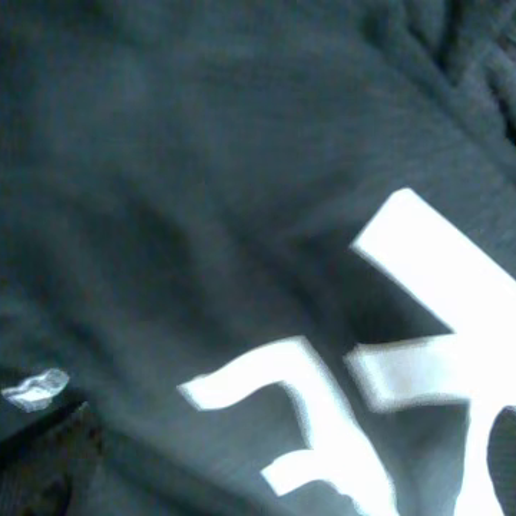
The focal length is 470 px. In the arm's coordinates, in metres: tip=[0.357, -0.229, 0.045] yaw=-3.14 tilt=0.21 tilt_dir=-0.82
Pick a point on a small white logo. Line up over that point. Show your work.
Small white logo: pixel (33, 394)
Where the gripper would land: (313, 340)
Error right in the image ≈ -0.091 m
Error up in the image ≈ -0.025 m
Image right, in the arm's axes = (cos(yaw), sin(yaw)) = (cos(-3.14), sin(-3.14)) = (-1.000, -0.002)
Image up, in the arm's axes = (-sin(yaw), cos(yaw)) = (0.002, -1.000)
Move = error right * image right + error up * image up = -0.091 * (-1.000, -0.002) + (-0.025) * (0.002, -1.000) = (0.091, 0.025) m
New position = tip + move = (0.357, -0.229) + (0.091, 0.025) = (0.448, -0.204) m
Length of the move = sqrt(0.091^2 + 0.025^2) = 0.094 m
Already lined up (within 0.02 m)? 0.094 >= 0.02, so no
